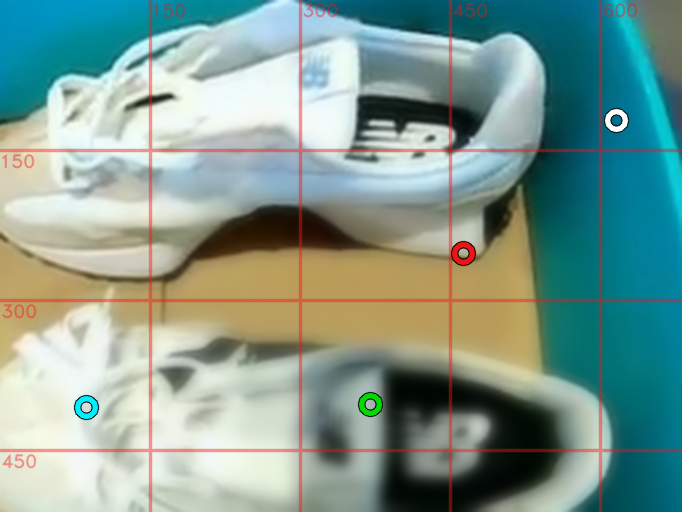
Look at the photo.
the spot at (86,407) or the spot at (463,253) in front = spot at (86,407)
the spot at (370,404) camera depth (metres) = 0.18
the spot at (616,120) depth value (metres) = 0.22
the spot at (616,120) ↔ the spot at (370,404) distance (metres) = 0.16
